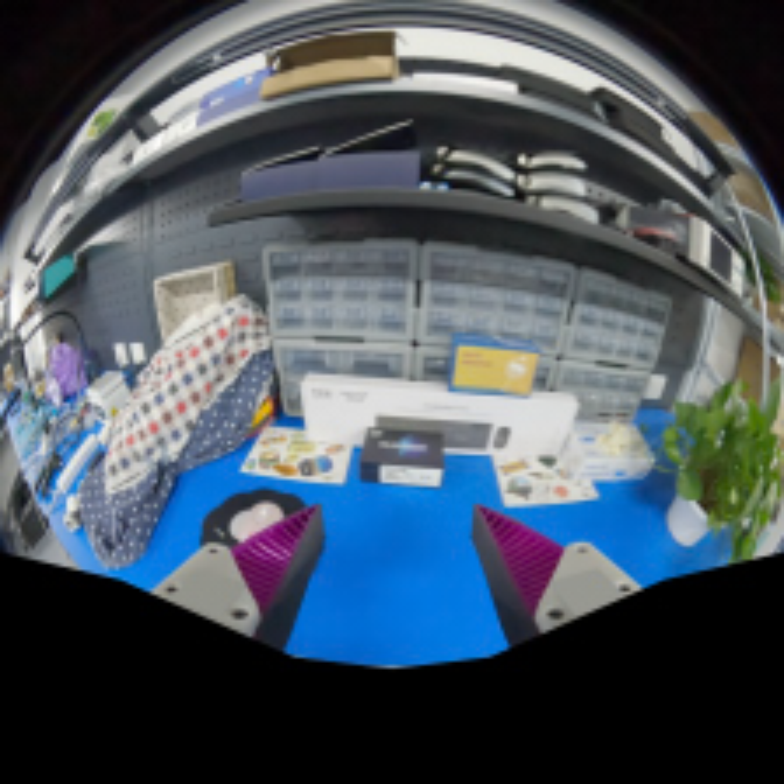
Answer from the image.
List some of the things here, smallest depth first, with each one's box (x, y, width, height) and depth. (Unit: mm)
- clear plastic drawer cabinet: [564, 270, 108, 98], 488 mm
- polka dot cloth: [105, 294, 165, 200], 492 mm
- yellow and blue box: [448, 332, 91, 64], 499 mm
- clear plastic drawer cabinet: [416, 242, 162, 112], 504 mm
- black small box: [360, 427, 84, 59], 520 mm
- clear plastic drawer cabinet: [262, 242, 158, 101], 529 mm
- sticker sheet: [494, 455, 104, 53], 531 mm
- cardboard box: [301, 374, 277, 81], 575 mm
- clear plastic container: [553, 360, 98, 64], 576 mm
- clear plastic container: [413, 346, 143, 46], 582 mm
- sticker sheet: [242, 427, 112, 56], 589 mm
- clear plastic drawer cabinet: [273, 340, 140, 76], 607 mm

